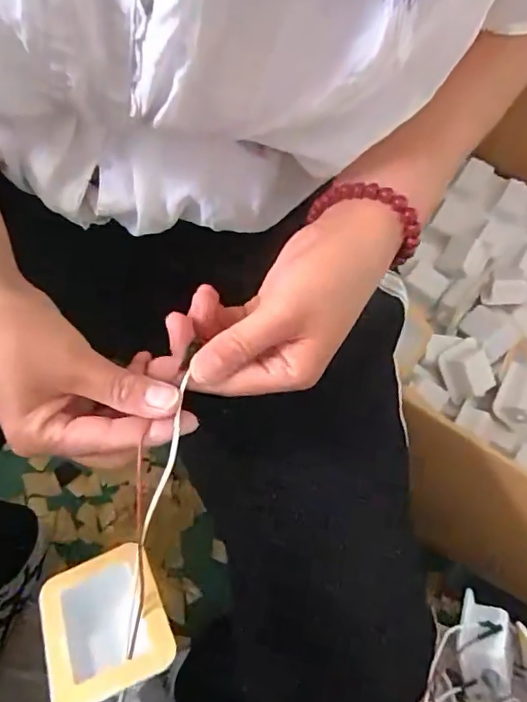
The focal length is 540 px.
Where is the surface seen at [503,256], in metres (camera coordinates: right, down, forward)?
(0.331, -0.129, 0.846)

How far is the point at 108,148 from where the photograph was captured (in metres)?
0.317

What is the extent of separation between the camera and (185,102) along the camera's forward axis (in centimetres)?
24.7

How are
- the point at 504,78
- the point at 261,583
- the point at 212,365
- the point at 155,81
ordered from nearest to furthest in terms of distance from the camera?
1. the point at 155,81
2. the point at 212,365
3. the point at 504,78
4. the point at 261,583

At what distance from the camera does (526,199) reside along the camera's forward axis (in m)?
0.903

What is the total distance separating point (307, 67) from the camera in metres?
0.242

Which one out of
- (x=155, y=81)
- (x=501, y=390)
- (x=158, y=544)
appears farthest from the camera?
(x=158, y=544)

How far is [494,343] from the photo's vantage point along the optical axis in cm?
77.1

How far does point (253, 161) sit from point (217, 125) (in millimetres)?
64

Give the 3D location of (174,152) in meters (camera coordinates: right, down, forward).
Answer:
(-0.054, -0.110, 0.307)

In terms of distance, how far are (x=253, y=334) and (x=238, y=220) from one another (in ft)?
0.314

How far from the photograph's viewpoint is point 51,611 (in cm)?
27.3

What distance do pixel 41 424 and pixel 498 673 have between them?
397mm

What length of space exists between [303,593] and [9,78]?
52.5cm

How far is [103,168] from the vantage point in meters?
0.321

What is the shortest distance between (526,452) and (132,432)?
65.3cm

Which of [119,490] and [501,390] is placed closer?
[501,390]

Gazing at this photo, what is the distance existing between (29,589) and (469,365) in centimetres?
67.9

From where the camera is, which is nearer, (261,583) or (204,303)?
(204,303)

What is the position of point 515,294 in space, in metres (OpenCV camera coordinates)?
(0.331, -0.072, 0.802)

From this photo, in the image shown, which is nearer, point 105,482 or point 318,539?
point 318,539

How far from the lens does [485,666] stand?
429 millimetres

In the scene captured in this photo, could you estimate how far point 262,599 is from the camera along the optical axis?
1.839 feet
